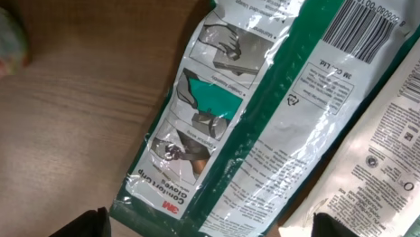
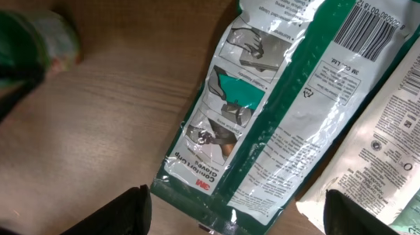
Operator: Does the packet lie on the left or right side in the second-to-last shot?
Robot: right
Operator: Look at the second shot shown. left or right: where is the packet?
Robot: right
